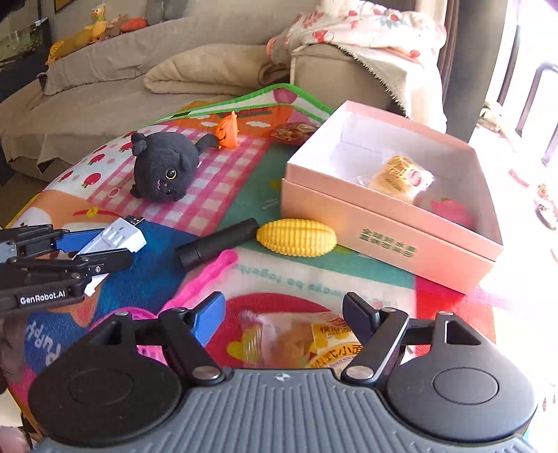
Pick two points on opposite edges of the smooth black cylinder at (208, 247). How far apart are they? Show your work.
Actual span ≈ 7.5 cm
Edge pixels: (179, 260), (259, 226)
Span in the image = √((259 − 179)² + (260 − 226)²) = 87 px
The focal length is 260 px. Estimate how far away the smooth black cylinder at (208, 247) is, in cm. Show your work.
Depth = focal length × actual span ÷ span in the image = 260 × 7.5 ÷ 87 = 22.4 cm
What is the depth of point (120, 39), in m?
0.941
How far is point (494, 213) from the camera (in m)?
0.182
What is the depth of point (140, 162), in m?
0.222
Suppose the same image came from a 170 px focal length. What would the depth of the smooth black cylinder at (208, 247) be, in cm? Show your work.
Depth = focal length × actual span ÷ span in the image = 170 × 7.5 ÷ 87 = 14.7 cm
